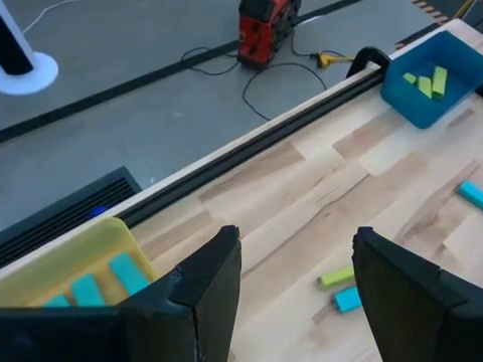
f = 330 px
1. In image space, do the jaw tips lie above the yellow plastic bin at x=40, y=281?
yes
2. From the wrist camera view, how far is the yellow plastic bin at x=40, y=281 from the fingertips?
38 cm
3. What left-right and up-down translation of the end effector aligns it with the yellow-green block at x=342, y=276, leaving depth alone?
right: 8 cm, down: 20 cm
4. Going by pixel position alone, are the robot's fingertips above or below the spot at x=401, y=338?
above
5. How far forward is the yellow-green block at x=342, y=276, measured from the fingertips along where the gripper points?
25 cm
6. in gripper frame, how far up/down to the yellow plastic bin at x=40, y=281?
down: 17 cm
